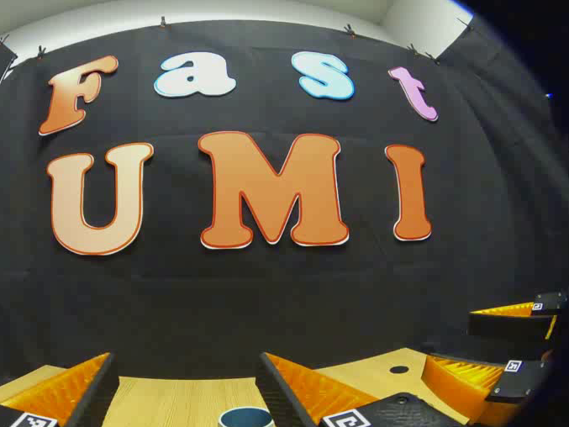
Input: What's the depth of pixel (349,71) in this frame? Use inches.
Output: 34.0 in
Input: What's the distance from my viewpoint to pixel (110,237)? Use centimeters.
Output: 54.1 cm
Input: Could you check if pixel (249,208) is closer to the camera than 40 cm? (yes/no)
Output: no
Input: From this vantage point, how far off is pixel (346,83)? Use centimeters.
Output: 84.3 cm
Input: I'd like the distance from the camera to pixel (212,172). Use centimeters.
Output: 64.5 cm
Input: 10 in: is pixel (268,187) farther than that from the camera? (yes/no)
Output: yes
